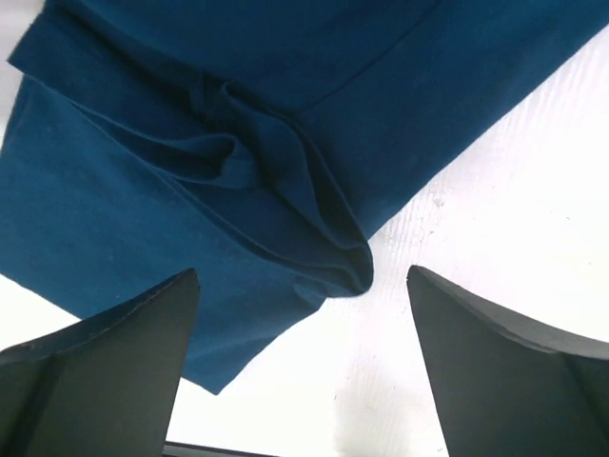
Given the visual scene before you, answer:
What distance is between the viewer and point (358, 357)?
0.278m

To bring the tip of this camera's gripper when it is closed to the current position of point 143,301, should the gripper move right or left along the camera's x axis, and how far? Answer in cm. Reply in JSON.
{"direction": "left", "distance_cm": 4.6}

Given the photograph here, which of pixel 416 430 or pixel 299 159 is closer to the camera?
pixel 299 159

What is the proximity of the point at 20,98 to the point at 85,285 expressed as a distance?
0.118 metres

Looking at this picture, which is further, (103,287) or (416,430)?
(416,430)

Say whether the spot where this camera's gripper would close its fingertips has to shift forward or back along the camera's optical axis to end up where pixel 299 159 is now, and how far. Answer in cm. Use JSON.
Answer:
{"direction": "forward", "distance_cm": 3.4}

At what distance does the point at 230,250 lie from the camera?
21.2cm

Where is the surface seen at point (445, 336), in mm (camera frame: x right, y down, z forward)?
(42, 31, 110)

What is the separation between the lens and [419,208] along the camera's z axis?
0.218 m

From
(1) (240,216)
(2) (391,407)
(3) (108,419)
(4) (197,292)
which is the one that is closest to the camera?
(3) (108,419)

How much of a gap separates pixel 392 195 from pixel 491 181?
0.064 meters

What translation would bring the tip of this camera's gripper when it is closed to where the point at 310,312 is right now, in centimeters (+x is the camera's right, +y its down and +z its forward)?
(0.4, 3.2, 8.2)

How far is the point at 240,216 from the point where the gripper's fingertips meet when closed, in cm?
5.9

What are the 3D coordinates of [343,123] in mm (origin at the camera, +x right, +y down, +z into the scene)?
(18, -54, 176)

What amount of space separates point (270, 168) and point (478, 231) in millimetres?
132

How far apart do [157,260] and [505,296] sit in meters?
0.227

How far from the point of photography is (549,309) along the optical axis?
24.2 centimetres

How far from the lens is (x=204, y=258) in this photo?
220 mm

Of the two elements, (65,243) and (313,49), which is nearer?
(313,49)

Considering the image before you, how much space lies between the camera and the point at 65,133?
0.195m

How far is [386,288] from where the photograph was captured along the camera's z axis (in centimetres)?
24.7

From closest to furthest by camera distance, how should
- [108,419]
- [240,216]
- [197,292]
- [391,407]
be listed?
[108,419]
[197,292]
[240,216]
[391,407]

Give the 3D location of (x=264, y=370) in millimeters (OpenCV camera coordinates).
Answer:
(-35, 110, 294)

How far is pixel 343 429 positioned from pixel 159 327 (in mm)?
266

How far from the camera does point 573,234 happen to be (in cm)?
21.6

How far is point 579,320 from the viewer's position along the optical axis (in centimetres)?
24.4

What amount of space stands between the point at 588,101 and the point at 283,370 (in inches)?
10.41
